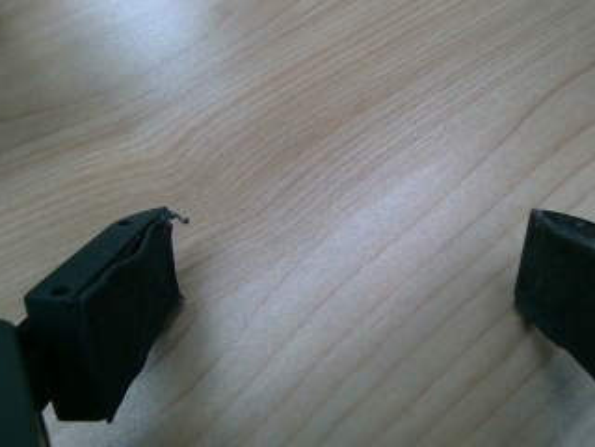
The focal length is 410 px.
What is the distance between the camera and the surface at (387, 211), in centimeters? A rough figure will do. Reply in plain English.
The estimated depth of the surface at (387, 211) from the camera is 11 cm.
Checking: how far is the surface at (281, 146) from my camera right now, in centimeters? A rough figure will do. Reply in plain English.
The camera is separated from the surface at (281, 146) by 12 cm.
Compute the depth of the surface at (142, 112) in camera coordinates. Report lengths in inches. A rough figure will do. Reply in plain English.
The camera is separated from the surface at (142, 112) by 5 in.
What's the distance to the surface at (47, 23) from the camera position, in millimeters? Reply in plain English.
The z-distance from the camera to the surface at (47, 23) is 145 mm.
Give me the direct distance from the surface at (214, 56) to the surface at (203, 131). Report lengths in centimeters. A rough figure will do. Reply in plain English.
The estimated distance from the surface at (203, 131) to the surface at (214, 56) is 3 cm.
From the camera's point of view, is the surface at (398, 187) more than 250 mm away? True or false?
false
